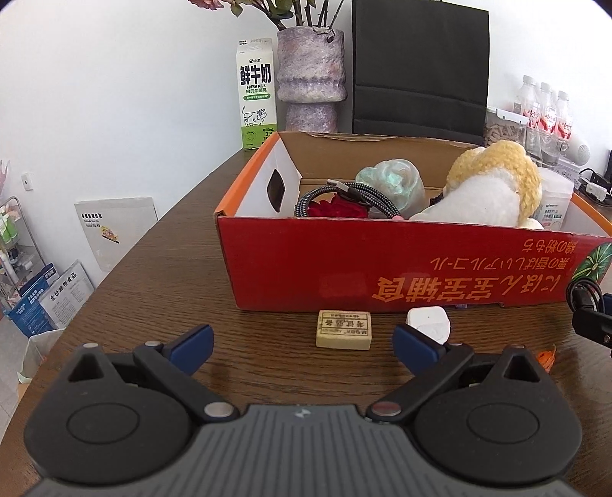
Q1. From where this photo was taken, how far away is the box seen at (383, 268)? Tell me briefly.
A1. 15.2 cm.

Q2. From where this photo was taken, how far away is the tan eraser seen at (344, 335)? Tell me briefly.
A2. 15.3 cm.

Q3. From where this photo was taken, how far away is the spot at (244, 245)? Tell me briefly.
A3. 14.9 cm.

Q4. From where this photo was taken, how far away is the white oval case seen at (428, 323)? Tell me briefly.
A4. 15.3 cm.

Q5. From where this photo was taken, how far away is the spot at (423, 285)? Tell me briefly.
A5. 15.9 cm.

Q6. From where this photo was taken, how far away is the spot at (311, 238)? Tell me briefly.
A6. 14.3 cm.

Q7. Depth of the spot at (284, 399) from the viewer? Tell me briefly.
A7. That's 13.4 cm.

